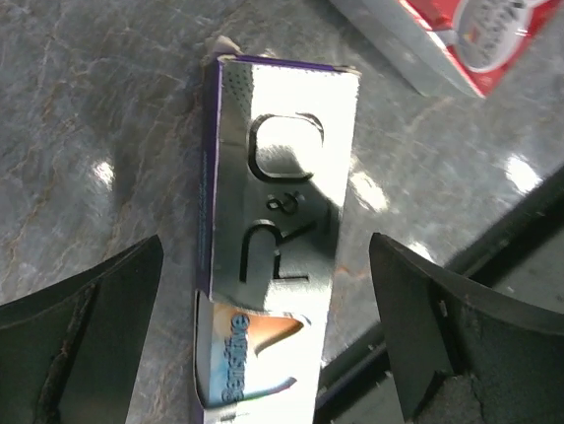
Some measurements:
* **the red carton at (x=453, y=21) lateral side relative to the gripper:** right
* **forward distance from the fingertips along the gripper's axis to the red carton:** 5.1 centimetres
